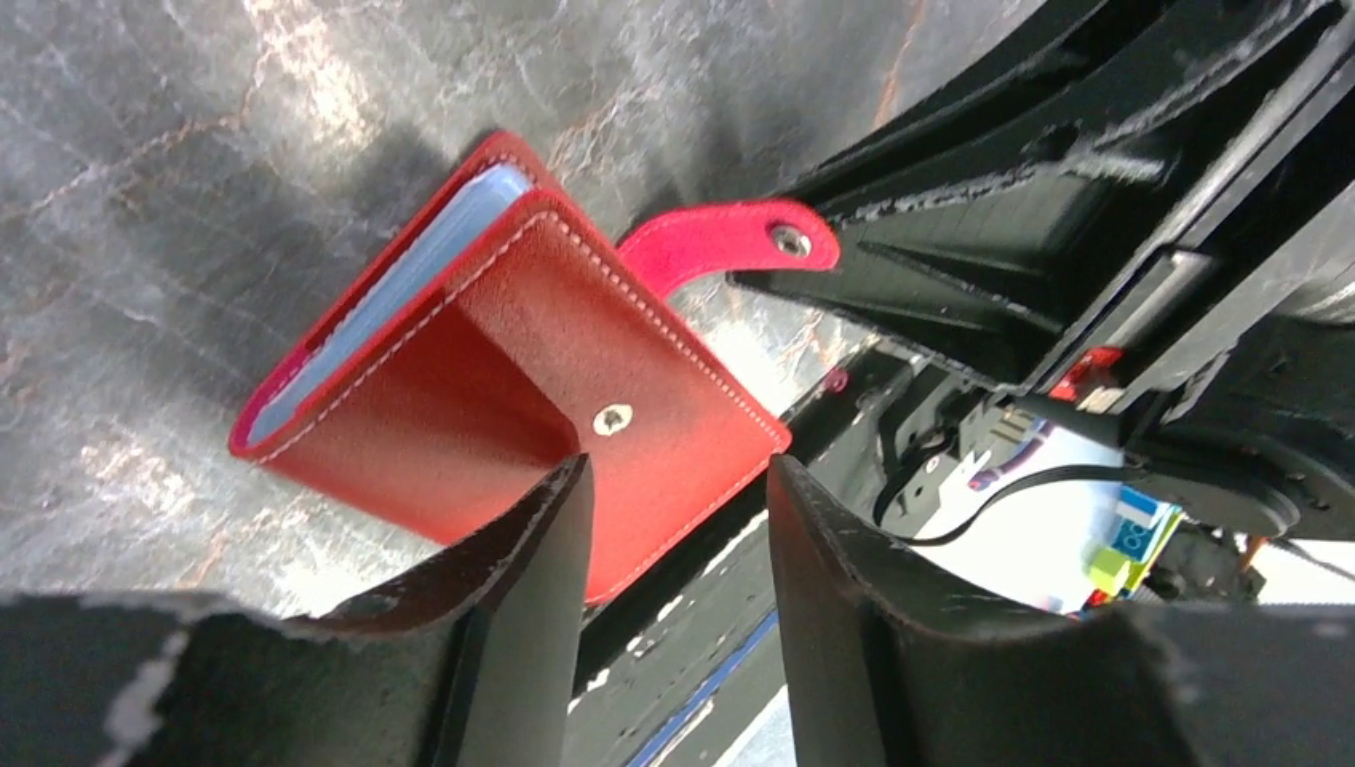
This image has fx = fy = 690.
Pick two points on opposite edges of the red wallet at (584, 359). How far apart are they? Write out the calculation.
True span ≈ 10.6 cm
Endpoints: (365, 271), (788, 441)
Span in the image = √((788 − 365)² + (441 − 271)²) = 456 px
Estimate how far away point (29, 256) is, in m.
0.10
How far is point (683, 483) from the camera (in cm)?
17.3
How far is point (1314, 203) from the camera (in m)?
0.12
